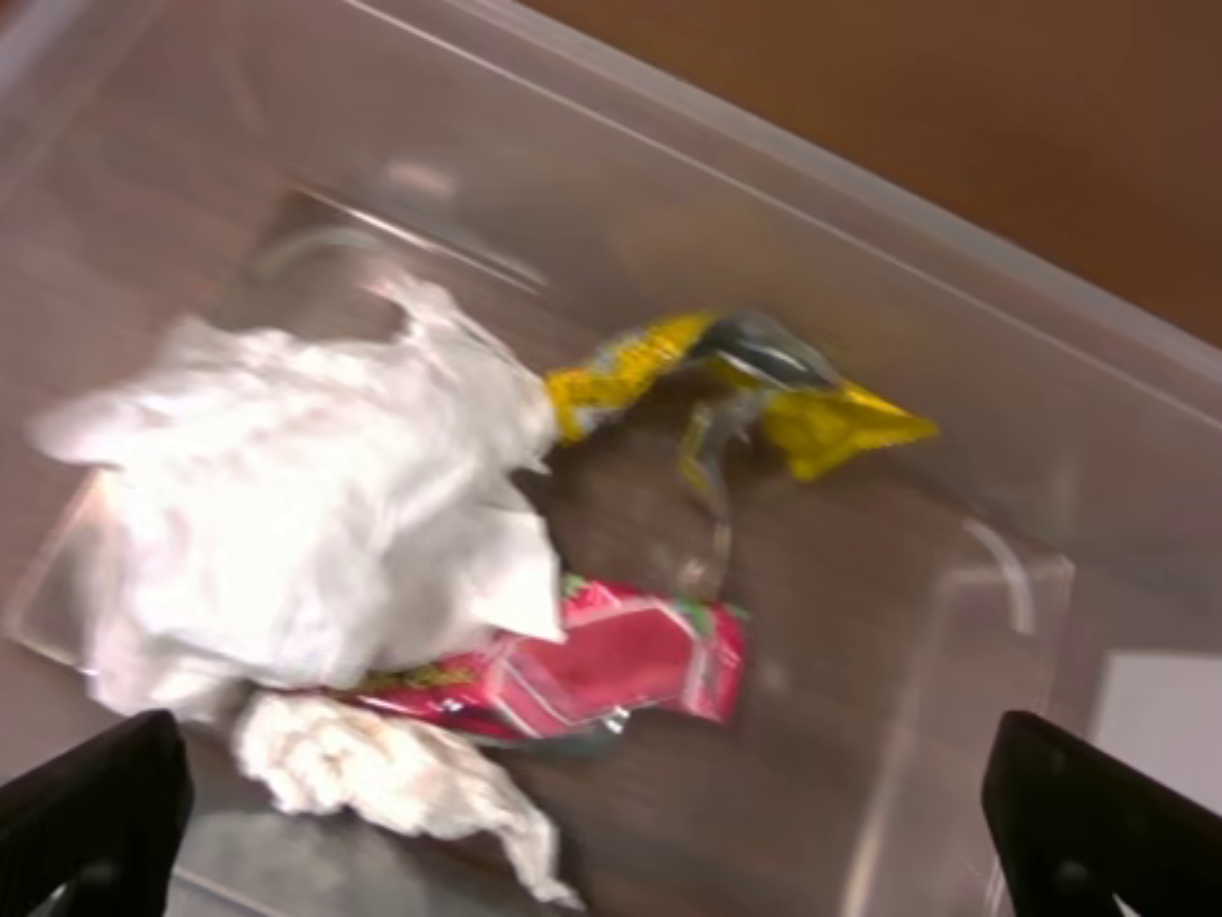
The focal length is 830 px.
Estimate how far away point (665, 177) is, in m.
0.200
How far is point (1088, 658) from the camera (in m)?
0.256
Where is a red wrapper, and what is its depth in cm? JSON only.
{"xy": [653, 650], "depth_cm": 22.9}
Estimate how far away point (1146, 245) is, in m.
0.316
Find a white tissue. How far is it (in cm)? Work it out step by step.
Pixel: (334, 755)
Endpoints: (240, 728), (555, 837)
Size in the image = √((555 − 240)² + (837 − 728)²) = 333 px
True size ≈ 8.1 cm
Depth = focal length × true size / size in the image = 830 × 8.1 / 333 = 20.2 cm
